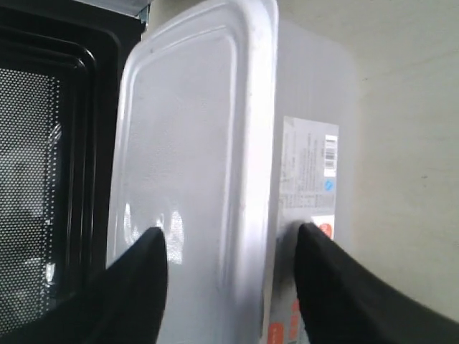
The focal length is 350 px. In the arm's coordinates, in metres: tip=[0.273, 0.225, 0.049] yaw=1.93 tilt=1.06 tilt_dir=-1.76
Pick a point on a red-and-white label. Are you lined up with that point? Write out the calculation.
Red-and-white label: pixel (309, 179)
Going straight down, the gripper lands at: (232, 256)
Offset right in the picture ≈ 0.007 m
Offset up in the picture ≈ 0.027 m
Picture right, in the arm's axes = (cos(yaw), sin(yaw)) = (cos(1.93), sin(1.93)) = (-0.352, 0.936)
Picture up, in the arm's axes = (-sin(yaw), cos(yaw)) = (-0.936, -0.352)
Move = offset right × picture right + offset up × picture up = 0.007 × (-0.352, 0.936) + 0.027 × (-0.936, -0.352) = (-0.028, -0.003) m
Goal = tip + move = (0.273, 0.225) + (-0.028, -0.003) = (0.245, 0.222) m
Length of the move = √((-0.028)² + (-0.003)²) = 0.028 m
Lined up (within 0.02 m)? 0.028 ≥ 0.02, so no
